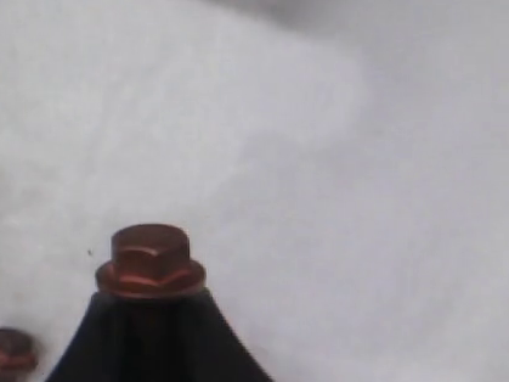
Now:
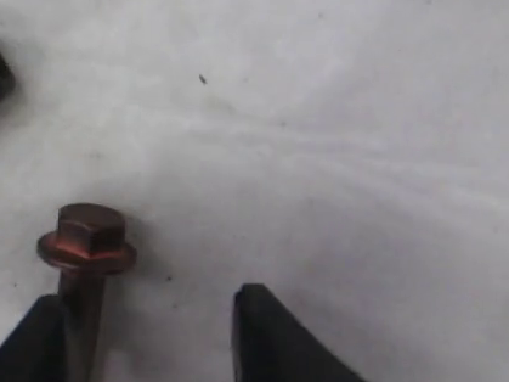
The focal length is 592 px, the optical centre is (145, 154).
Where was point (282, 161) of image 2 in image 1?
hidden
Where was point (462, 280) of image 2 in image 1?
out of view
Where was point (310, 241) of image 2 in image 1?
out of view
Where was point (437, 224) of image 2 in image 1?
out of view
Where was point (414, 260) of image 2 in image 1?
out of view
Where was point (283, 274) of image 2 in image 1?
out of view
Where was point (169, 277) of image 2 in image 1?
out of view
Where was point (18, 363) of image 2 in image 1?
on the gripper
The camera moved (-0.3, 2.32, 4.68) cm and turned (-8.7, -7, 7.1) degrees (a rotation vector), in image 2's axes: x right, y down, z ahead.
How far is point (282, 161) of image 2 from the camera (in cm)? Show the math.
Same point in image 1: hidden, so can't triangulate
Depth by eye ≈ 12.3 cm
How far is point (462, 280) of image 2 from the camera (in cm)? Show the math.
Same point in image 1: out of view, so can't triangulate
Depth by eye ≈ 12.5 cm
